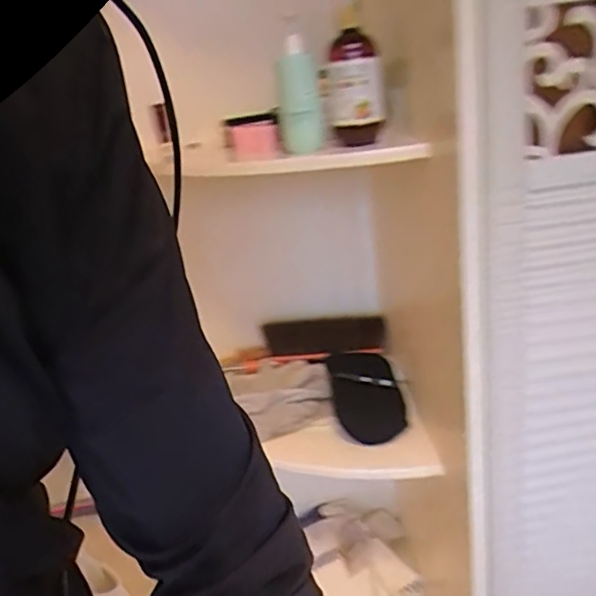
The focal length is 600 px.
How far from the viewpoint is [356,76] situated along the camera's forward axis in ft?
2.628

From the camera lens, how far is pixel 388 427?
1.044m

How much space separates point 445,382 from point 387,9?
755 mm

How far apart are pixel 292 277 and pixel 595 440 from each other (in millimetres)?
634

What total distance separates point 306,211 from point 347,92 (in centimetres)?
38.8

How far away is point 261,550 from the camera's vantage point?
0.896 feet

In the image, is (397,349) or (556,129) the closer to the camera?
(556,129)

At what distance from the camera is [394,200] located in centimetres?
136.1

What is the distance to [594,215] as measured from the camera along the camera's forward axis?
70.3 centimetres

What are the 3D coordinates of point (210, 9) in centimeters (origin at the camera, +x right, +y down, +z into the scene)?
(-15.0, -49.3, 102.4)

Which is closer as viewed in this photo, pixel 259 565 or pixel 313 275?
pixel 259 565

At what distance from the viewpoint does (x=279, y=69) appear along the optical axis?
0.885m

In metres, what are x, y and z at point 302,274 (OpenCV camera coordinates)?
(0.009, -0.049, 1.238)

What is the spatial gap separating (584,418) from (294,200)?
65.3 centimetres

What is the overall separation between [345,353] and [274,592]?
999 millimetres

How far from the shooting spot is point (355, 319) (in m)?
1.279

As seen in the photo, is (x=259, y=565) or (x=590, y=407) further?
(x=590, y=407)

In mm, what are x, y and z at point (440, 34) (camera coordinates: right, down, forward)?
(198, -367, 833)

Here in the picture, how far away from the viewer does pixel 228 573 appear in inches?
10.72

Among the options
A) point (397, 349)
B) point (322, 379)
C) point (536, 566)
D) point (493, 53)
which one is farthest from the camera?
point (397, 349)

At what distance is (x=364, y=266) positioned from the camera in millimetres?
1290

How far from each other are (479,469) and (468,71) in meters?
0.505

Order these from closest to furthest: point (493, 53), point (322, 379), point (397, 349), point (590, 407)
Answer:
point (493, 53) → point (590, 407) → point (322, 379) → point (397, 349)
